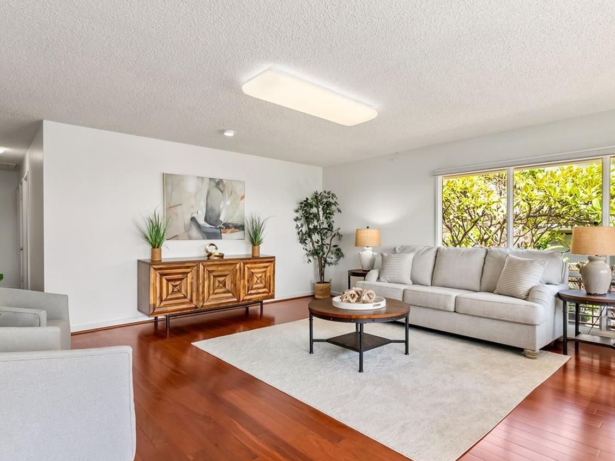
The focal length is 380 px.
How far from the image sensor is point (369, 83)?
10.4ft

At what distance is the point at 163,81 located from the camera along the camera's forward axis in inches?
128

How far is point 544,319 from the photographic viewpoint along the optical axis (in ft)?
11.3

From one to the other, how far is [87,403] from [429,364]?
8.72ft

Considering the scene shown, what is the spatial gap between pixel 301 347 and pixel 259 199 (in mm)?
3186

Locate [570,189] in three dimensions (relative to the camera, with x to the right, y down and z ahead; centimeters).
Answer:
(305, -47, 426)

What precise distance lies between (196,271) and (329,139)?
2.46 meters

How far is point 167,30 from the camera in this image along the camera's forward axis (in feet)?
7.97

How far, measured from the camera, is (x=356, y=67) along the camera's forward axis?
2880 millimetres

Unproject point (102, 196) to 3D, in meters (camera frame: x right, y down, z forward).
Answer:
(-2.51, -0.41, 4.87)

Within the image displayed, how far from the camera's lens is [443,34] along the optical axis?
2.38 m

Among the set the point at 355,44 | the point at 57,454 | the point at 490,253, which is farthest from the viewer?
the point at 490,253

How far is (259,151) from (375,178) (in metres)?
1.94

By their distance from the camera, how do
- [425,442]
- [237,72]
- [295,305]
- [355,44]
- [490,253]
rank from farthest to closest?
[295,305] > [490,253] > [237,72] > [355,44] > [425,442]

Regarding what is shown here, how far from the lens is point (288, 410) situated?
2492 millimetres

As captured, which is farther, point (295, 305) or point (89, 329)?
point (295, 305)

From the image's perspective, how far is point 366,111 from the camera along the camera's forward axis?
11.9 feet

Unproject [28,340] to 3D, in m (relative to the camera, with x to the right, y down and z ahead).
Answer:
(-1.37, 0.55, 1.95)

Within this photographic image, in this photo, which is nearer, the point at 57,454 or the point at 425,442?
the point at 57,454

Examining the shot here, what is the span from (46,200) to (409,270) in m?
4.38

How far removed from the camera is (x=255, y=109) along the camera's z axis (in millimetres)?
3958

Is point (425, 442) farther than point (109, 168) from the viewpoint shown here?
No

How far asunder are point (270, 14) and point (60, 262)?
386 cm
